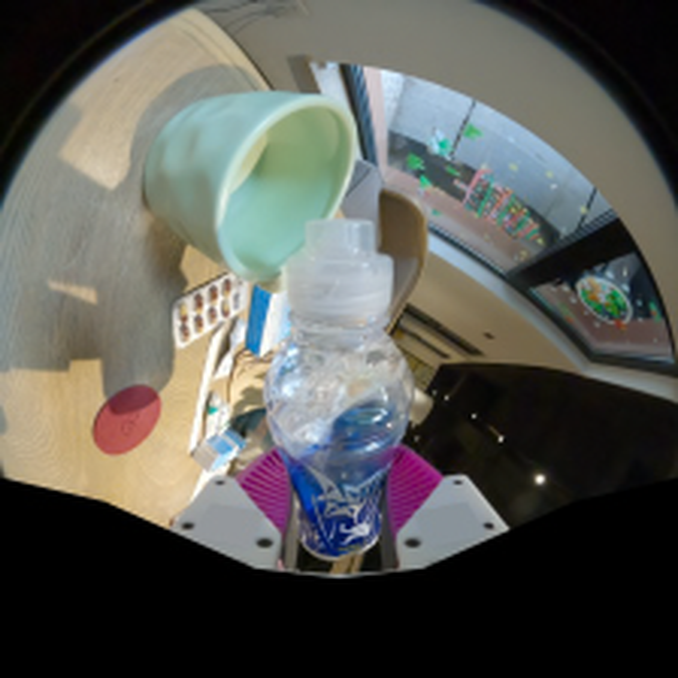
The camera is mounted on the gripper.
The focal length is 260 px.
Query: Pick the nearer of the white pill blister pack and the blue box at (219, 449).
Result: Looks like the white pill blister pack.
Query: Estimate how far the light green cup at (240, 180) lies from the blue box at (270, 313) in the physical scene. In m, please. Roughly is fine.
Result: My estimate is 0.16 m.
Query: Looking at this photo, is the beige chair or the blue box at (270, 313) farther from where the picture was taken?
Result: My answer is the beige chair.
